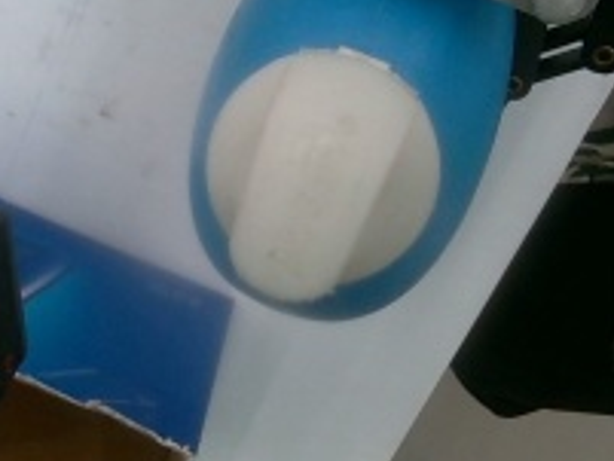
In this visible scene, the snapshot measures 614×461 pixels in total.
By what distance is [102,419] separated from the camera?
1.313 feet

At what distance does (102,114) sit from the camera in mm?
383

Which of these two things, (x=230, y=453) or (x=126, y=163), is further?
(x=230, y=453)

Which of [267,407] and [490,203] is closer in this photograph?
[490,203]

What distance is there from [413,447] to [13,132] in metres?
1.01

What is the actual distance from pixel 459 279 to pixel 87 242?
228mm

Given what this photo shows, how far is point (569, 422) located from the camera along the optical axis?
3.972 ft

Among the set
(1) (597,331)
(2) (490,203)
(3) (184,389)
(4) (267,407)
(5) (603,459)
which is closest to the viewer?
(3) (184,389)

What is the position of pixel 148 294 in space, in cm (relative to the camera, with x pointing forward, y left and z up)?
(36.6, 8.9, -3.6)

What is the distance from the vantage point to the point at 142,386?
0.929 ft

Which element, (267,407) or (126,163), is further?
(267,407)

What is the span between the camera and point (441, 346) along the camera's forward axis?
42.5 cm

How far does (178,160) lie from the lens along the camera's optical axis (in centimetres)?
39.1

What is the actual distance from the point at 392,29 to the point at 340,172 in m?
0.03

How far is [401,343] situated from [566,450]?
94.3 centimetres

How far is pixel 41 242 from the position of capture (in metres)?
0.36

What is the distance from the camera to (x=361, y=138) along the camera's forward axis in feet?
0.28

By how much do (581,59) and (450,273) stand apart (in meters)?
0.26

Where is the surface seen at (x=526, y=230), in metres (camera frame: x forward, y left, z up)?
(0.409, -0.130, 0.001)

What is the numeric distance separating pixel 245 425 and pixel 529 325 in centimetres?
22.0

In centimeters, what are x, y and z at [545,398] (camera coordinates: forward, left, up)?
(51.4, -17.5, -12.4)

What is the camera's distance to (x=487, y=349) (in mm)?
506

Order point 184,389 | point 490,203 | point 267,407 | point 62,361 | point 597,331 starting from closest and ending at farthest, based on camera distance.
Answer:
point 62,361
point 184,389
point 490,203
point 267,407
point 597,331
